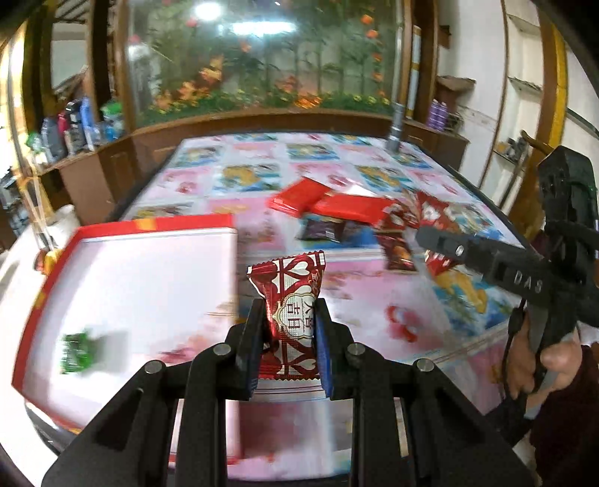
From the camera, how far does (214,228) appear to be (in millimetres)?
281

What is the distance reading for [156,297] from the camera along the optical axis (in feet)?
0.669

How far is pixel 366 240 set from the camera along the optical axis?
29.0 cm

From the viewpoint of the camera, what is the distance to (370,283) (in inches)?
9.27

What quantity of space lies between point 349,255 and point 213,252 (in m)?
0.160

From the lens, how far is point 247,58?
99.1cm

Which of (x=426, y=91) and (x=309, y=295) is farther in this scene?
(x=426, y=91)

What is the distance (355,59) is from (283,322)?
63.61 inches

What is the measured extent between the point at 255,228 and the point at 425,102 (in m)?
1.707

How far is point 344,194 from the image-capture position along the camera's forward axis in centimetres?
33.7

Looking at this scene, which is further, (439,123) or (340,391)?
(439,123)

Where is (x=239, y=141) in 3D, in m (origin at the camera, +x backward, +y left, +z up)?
(-0.595, 0.137, 0.294)

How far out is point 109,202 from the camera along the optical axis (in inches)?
46.08

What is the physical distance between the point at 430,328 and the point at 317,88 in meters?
1.452

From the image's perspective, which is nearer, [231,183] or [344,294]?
[344,294]

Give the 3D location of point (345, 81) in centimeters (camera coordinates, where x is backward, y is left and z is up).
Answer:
(-116.8, -36.7, 104.8)

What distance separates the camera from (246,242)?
284 millimetres

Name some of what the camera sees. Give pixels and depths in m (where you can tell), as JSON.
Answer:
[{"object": "heart-patterned candy", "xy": [290, 300], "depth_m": 0.108}, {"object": "patterned tablecloth", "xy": [374, 318], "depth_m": 0.202}, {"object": "red-rimmed tin tray", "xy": [157, 227], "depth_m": 0.268}, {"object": "green-wrapped candy", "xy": [77, 354]}]
